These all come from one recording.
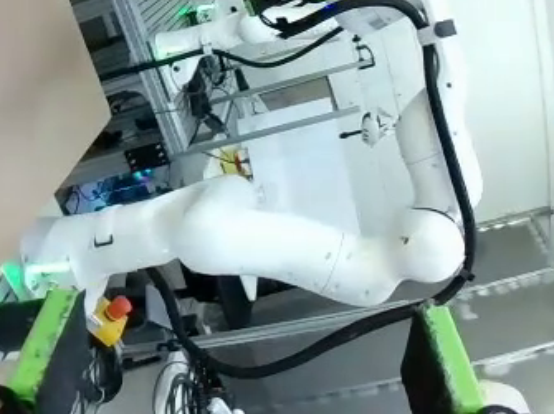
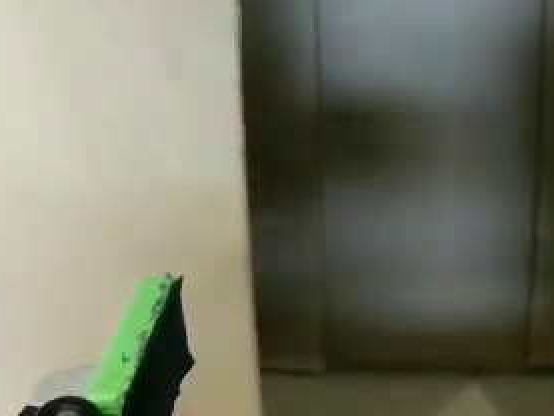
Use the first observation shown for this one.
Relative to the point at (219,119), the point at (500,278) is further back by 1.30 metres.
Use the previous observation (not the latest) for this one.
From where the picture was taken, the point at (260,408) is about 3.10 metres away.
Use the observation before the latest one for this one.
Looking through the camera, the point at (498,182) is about 3.74 metres away.
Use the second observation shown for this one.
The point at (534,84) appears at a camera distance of 0.30 metres.
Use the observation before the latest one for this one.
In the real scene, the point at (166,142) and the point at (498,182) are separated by 2.55 metres, point to point.
